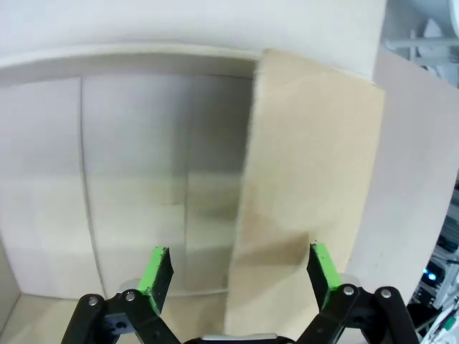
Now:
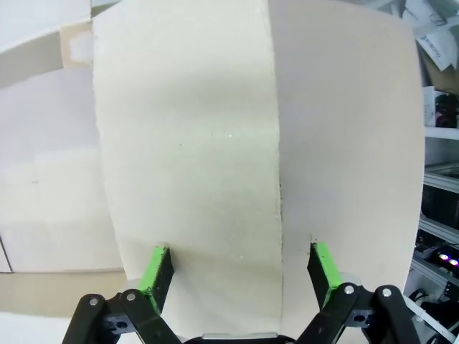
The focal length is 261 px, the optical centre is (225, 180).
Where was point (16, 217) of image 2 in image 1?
[113, 235]
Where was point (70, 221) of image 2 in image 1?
[209, 244]
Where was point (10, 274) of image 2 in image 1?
hidden
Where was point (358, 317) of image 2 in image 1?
on the gripper
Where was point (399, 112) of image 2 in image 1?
out of view
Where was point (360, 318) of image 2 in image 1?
on the gripper
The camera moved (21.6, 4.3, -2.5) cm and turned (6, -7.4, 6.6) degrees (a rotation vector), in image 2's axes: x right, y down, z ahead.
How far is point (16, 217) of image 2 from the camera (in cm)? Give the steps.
Match in image 1: (113, 235)
Lens distortion: too large to triangulate
Depth by eye ≈ 27.7 cm
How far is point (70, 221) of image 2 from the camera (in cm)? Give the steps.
Match in image 1: (209, 244)
Lens distortion: too large to triangulate
Depth by eye ≈ 28.0 cm
